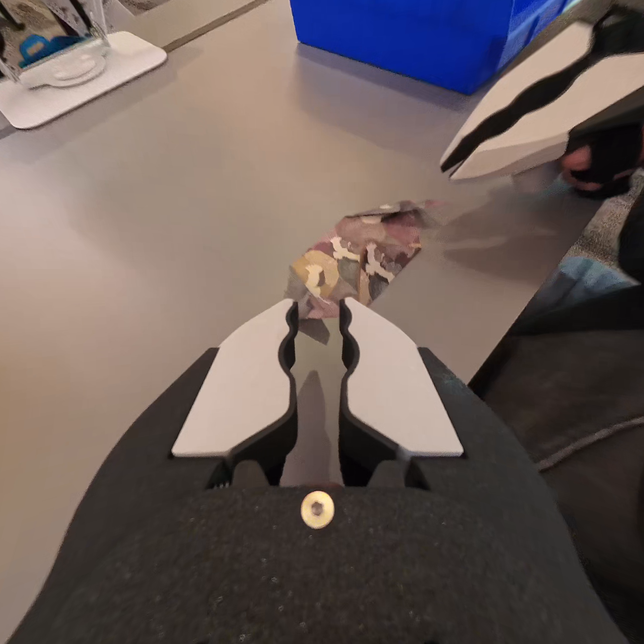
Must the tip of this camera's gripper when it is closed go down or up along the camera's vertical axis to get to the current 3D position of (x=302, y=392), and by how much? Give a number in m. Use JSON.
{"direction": "down", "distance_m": 0.056}

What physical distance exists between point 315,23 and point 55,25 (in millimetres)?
3623

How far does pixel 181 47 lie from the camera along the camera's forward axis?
40.8 centimetres

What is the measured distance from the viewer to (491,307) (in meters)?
0.188

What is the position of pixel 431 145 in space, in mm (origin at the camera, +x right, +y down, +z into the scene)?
(108, -174, 266)

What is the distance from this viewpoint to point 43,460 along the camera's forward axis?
170 mm

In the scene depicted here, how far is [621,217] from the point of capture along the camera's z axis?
3.395 feet

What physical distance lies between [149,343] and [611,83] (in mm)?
307

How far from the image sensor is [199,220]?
0.250 meters

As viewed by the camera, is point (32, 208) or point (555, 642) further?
point (32, 208)

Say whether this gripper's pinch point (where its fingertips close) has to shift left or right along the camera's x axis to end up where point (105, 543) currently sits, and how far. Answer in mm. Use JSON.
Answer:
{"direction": "left", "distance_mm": 37}

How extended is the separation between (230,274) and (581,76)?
0.792 feet

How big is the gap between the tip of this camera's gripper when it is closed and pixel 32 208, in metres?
0.342

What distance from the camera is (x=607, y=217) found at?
1039 mm

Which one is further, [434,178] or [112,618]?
[434,178]

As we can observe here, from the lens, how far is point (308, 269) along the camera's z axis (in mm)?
216

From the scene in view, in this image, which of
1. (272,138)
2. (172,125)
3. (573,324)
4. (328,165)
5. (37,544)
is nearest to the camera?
(37,544)

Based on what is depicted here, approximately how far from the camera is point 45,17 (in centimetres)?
237.7

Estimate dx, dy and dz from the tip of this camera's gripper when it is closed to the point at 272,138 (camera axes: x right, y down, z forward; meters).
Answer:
(-0.052, -0.189, 0.150)

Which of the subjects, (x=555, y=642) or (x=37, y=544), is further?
(x=37, y=544)

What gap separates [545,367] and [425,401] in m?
0.186

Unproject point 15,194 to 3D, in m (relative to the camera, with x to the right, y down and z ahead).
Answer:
(-0.328, -0.137, 0.289)

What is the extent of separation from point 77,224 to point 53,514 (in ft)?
0.804

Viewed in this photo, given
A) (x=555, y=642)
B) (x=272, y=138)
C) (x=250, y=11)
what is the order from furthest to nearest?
(x=250, y=11) > (x=272, y=138) > (x=555, y=642)

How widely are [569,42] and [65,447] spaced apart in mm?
383

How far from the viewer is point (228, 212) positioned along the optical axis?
0.251 m

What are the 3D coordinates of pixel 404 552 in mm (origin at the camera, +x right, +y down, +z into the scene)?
(13, 37, 44)
